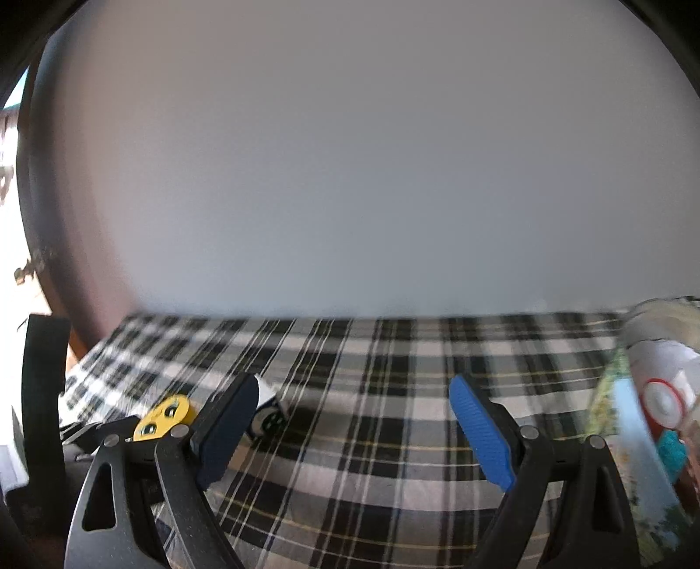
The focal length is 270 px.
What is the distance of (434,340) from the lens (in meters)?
0.252

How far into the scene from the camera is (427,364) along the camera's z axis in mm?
226

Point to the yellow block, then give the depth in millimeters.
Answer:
(162, 415), 158 millimeters

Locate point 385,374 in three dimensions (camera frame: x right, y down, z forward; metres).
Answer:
(0.028, 0.062, 0.223)

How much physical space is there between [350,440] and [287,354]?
122mm

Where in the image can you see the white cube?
(270, 415)

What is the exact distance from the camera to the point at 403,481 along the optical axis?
13.7 centimetres

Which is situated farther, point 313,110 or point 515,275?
point 515,275

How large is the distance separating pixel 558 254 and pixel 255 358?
341 mm

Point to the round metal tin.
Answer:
(634,420)

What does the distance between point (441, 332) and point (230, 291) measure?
265mm

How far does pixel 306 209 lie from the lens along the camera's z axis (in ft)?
0.852

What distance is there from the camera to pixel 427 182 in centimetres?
22.3

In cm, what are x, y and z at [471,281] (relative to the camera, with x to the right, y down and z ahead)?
(12.4, -2.1, 26.1)

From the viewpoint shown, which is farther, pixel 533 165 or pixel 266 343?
pixel 266 343

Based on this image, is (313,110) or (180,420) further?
(313,110)

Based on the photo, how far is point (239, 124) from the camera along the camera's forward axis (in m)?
0.223

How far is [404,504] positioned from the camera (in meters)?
0.123

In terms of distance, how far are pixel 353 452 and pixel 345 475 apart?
0.019 metres

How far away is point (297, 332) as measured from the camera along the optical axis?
0.970ft
